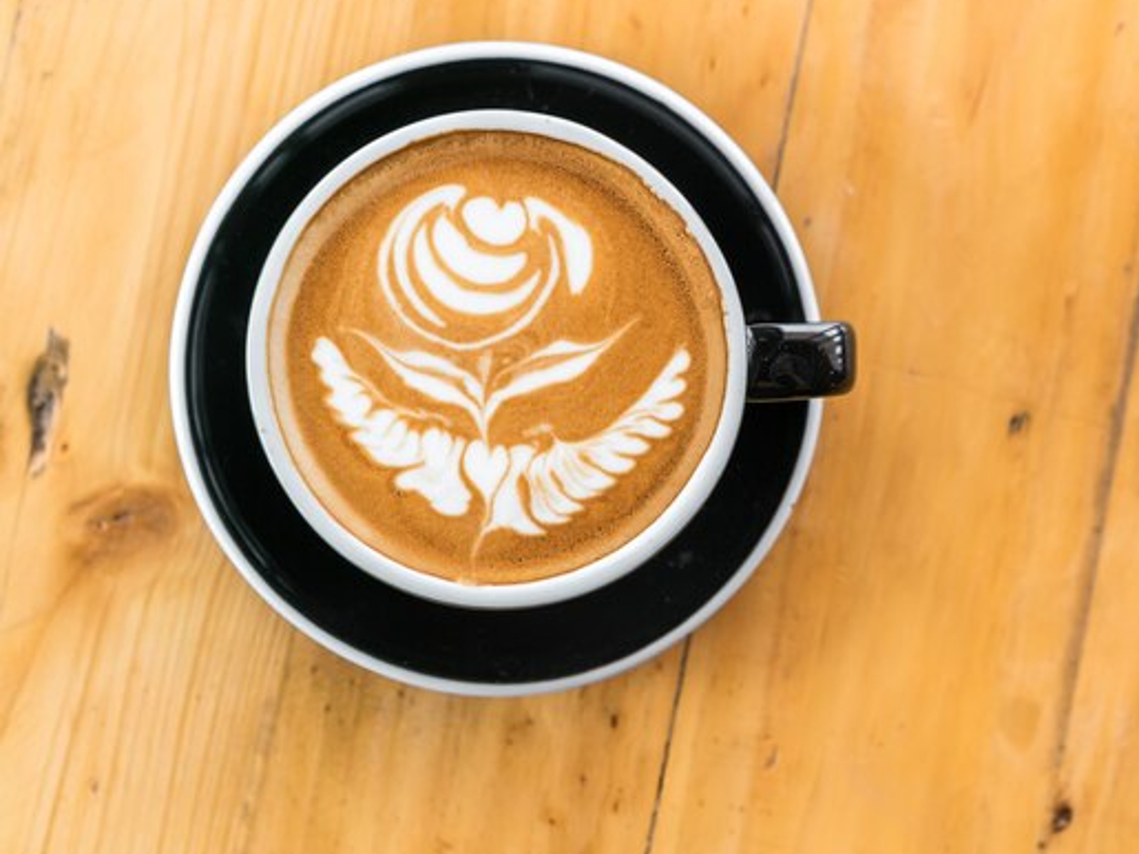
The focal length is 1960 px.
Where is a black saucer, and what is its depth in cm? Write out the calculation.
Location: (390, 609)
Endpoints: (421, 56), (527, 689)
Span in the image = sqrt((527 - 421)^2 + (689 - 56)^2) = 642 px
Actual span: about 14.7 cm
Distance from the camera = focal length * actual span / span in the image = 1960 * 14.7 / 642 = 44.9 cm
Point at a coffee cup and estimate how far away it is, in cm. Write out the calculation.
Location: (503, 355)
Endpoints: (251, 341), (848, 386)
Span in the image = sqrt((848 - 251)^2 + (386 - 341)^2) = 599 px
Actual span: about 13.1 cm
Distance from the camera = focal length * actual span / span in the image = 1960 * 13.1 / 599 = 42.9 cm
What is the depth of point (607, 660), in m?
0.452
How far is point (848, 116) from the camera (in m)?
0.486
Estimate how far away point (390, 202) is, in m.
0.430
